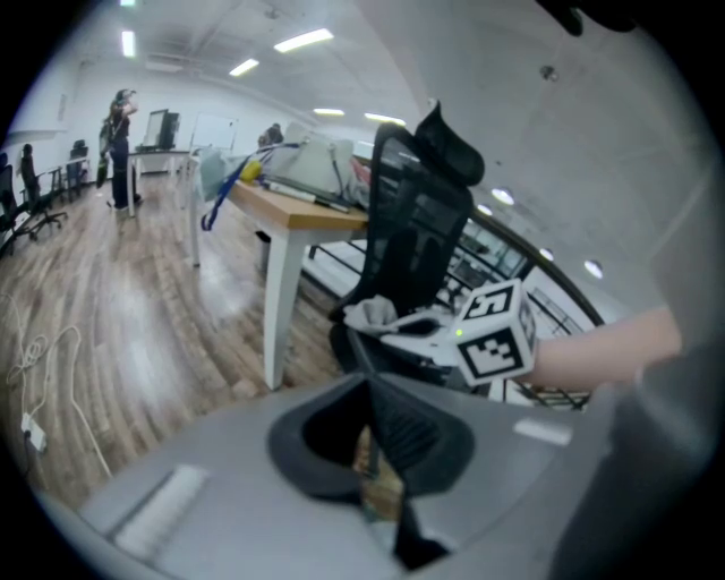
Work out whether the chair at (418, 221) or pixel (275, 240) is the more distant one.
the chair at (418, 221)
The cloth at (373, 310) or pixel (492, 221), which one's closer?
the cloth at (373, 310)
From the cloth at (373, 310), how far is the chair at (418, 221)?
~344mm
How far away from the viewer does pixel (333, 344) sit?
~506mm
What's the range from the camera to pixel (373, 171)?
~333mm
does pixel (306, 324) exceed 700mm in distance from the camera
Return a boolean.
true
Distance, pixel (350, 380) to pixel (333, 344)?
~429mm
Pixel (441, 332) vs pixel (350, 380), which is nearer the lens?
pixel (350, 380)
